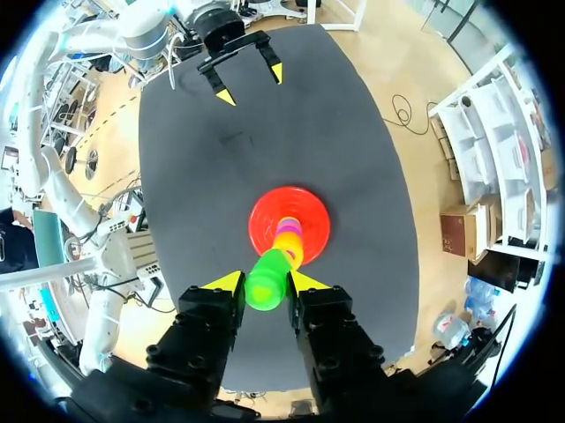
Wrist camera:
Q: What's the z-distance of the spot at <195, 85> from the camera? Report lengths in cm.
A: 43.2 cm.
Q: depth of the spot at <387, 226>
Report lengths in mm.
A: 377 mm.
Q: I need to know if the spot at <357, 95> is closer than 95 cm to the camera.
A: Yes.
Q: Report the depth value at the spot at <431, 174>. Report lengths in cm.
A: 101.9 cm.
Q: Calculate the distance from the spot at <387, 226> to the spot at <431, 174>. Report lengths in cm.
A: 117.4 cm.
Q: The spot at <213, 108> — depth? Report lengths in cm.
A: 42.4 cm.
